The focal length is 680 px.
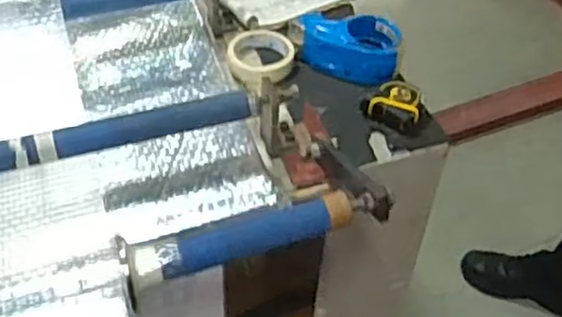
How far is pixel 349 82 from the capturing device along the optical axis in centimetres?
94.6

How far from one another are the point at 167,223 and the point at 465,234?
133.2cm

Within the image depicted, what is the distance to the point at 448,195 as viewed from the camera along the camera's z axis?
1943 mm

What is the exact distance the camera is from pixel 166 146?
86.4 centimetres

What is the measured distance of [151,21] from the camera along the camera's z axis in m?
1.04

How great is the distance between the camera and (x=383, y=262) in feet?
3.46

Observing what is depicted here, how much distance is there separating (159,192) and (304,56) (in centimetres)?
30.7

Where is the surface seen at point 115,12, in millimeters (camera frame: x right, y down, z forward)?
(-258, -227, 1059)

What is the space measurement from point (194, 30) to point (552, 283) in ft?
3.33

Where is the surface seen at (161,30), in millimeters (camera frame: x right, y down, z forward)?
(-181, -192, 1024)

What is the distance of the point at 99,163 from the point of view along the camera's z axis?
841 mm

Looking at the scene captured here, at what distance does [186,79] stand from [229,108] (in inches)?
6.55

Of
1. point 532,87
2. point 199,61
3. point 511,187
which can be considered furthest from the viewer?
point 532,87

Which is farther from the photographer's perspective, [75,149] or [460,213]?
[460,213]

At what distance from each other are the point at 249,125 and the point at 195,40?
190mm

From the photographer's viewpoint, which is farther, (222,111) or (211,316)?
(211,316)

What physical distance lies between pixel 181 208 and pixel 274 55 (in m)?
0.30

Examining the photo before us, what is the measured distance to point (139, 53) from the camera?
99.4cm

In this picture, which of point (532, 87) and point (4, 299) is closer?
point (4, 299)

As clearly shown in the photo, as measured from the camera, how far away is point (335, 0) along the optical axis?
42.62 inches

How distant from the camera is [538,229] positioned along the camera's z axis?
184.8cm

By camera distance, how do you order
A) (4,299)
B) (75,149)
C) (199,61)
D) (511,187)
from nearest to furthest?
1. (4,299)
2. (75,149)
3. (199,61)
4. (511,187)

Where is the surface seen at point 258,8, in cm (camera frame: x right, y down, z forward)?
(-3.5, -23.3, 105.6)
